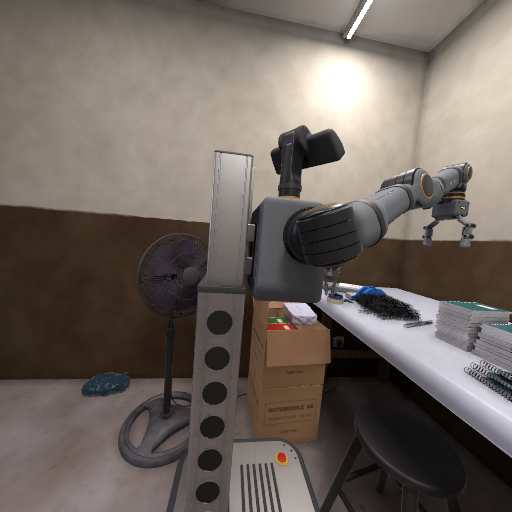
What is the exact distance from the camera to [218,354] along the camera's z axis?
0.48 metres

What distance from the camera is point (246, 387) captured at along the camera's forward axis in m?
1.47

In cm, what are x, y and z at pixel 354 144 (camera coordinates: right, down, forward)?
(73.1, -82.7, 152.4)

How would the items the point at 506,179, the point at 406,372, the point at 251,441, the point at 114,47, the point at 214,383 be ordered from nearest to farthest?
the point at 214,383 → the point at 406,372 → the point at 251,441 → the point at 506,179 → the point at 114,47

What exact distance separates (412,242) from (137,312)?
2.08m

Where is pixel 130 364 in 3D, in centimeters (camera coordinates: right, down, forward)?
(-89.2, 77.1, 146.0)

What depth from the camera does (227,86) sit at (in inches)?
54.41

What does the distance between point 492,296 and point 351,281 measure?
0.73 meters

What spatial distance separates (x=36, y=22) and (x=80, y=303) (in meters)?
1.72

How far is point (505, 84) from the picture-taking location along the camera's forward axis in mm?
1076

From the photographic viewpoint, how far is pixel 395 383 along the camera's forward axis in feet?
5.33

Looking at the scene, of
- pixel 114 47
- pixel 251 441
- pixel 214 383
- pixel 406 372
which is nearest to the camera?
pixel 214 383

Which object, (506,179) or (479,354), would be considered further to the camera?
(506,179)

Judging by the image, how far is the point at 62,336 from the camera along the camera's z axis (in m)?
1.39

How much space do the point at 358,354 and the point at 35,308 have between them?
2.31m

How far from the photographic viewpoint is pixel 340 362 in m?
1.66

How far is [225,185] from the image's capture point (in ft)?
1.53

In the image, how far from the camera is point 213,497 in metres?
0.51

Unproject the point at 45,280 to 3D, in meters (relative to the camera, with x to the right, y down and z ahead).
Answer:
(-1.379, 0.161, 1.346)

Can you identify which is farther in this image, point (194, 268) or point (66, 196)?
point (66, 196)

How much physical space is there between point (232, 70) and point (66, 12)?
3.335ft

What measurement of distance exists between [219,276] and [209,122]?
4.369 ft

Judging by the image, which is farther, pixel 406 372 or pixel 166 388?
pixel 166 388
